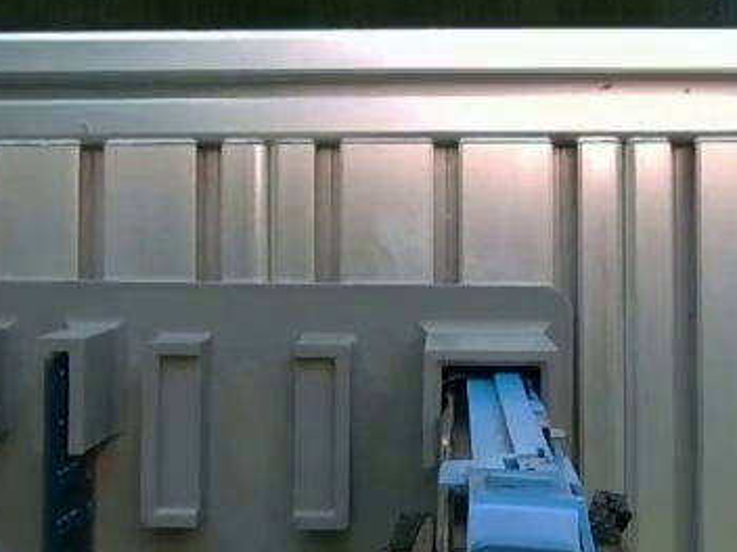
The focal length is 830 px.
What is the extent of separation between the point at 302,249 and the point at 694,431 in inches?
5.68

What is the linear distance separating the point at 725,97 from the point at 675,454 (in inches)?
4.78

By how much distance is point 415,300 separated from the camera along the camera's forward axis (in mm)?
271

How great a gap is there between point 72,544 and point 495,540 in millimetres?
189

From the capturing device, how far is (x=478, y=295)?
0.27 metres

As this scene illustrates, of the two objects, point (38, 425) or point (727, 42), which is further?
point (38, 425)

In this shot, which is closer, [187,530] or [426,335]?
[426,335]

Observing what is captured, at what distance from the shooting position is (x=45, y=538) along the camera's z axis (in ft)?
0.84

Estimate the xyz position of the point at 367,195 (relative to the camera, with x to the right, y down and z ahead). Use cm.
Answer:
(0.0, -2.7, 27.7)

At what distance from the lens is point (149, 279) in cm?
28.4

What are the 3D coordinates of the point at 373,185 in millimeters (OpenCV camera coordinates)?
(2, -31, 276)

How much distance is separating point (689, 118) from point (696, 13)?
0.89 m

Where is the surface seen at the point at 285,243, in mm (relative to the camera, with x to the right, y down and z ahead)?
(-27, -11, 280)

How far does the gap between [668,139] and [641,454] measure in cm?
10.6

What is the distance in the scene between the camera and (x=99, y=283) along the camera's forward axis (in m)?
0.28

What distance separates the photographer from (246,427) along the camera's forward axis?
10.86 inches

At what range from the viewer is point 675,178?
269mm

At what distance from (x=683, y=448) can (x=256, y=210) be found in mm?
163

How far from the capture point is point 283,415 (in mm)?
274

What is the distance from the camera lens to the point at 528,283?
0.27 meters
